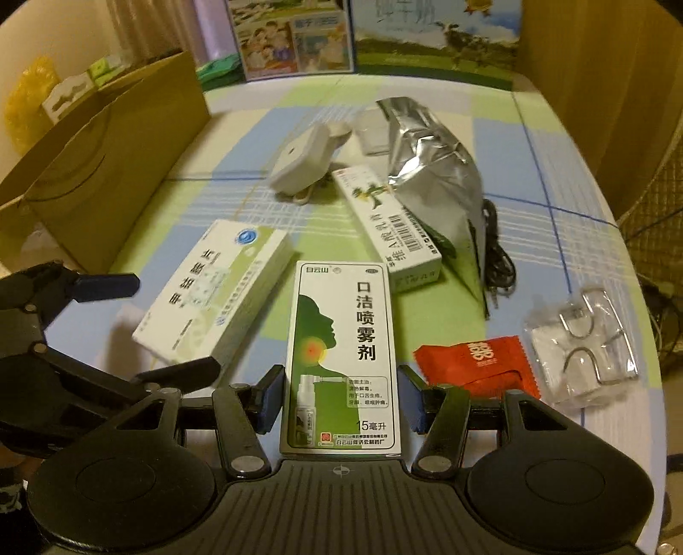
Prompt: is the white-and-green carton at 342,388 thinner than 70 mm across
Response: yes

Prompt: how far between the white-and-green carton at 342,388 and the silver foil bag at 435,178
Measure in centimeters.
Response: Approximately 14.6 cm.

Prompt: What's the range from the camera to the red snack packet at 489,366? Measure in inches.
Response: About 6.3 in from the camera.

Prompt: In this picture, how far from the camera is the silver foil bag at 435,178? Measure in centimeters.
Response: About 19.5 cm.

